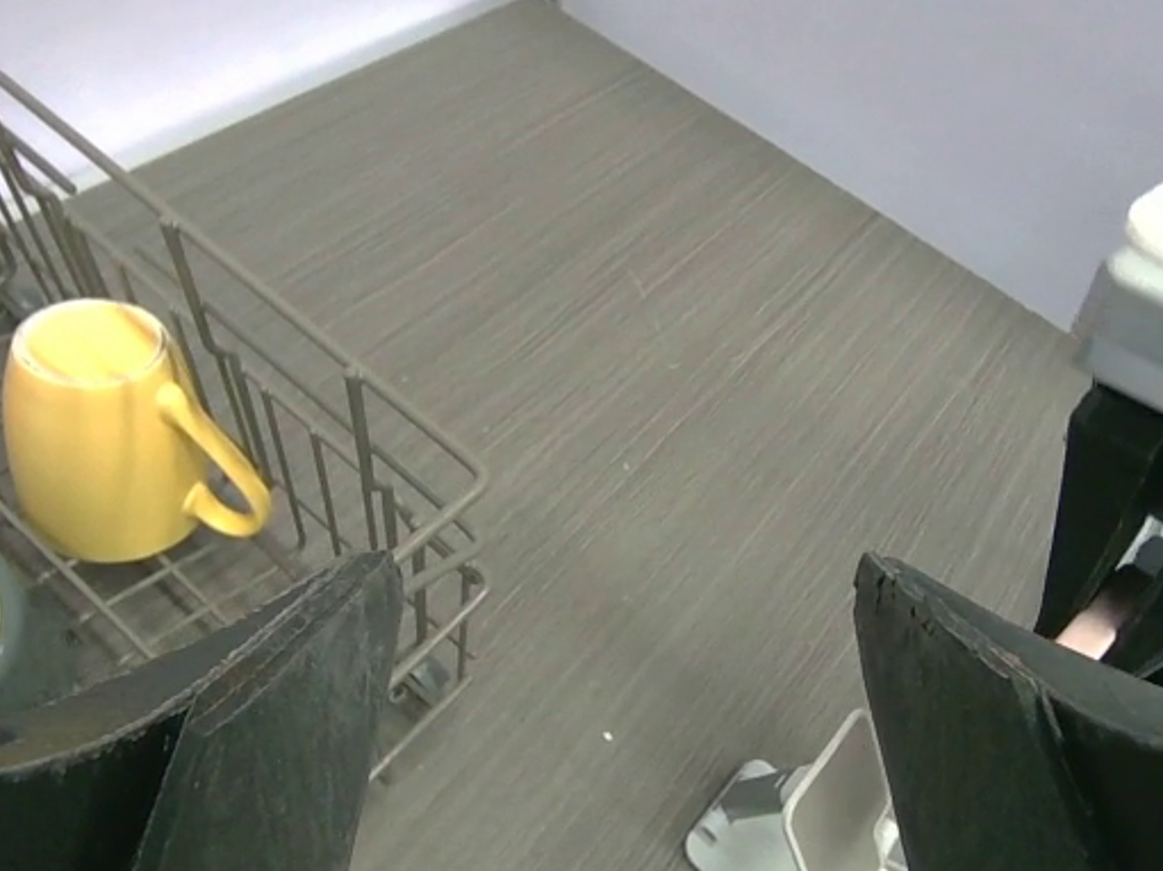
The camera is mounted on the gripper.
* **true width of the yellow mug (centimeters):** 8.1
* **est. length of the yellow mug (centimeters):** 11.8
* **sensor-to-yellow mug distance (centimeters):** 36.5
